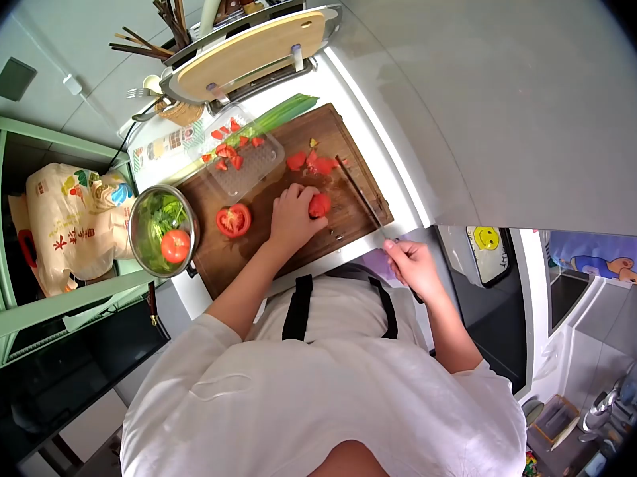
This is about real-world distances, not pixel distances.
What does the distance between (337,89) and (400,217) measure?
0.327 metres

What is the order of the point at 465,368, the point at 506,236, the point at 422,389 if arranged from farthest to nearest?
1. the point at 506,236
2. the point at 465,368
3. the point at 422,389

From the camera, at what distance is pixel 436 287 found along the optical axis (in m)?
0.353

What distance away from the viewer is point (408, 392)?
0.185 m

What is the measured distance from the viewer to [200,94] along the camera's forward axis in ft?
1.230

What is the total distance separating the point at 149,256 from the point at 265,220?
0.323m

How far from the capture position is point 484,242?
71.5cm

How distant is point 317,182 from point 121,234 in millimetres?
489

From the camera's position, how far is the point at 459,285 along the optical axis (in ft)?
3.756

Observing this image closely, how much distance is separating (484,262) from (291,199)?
0.727 meters

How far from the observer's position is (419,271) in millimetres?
365

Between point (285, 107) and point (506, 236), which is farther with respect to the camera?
point (506, 236)

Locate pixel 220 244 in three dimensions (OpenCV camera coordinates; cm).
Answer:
(-21.2, 1.4, 50.1)

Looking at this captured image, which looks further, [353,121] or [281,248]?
[353,121]

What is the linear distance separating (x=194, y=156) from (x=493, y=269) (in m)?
0.955

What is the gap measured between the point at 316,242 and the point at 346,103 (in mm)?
318

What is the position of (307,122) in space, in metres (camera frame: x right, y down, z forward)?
(-0.021, -0.249, 0.482)

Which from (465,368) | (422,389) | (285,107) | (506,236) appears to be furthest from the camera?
(506,236)

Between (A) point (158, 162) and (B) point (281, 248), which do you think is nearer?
(B) point (281, 248)

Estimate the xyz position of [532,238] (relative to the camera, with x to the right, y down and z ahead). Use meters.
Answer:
(0.631, 0.001, 0.512)

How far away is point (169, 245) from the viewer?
1.451 ft

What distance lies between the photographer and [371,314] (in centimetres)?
35.7

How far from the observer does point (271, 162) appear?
48.9 centimetres
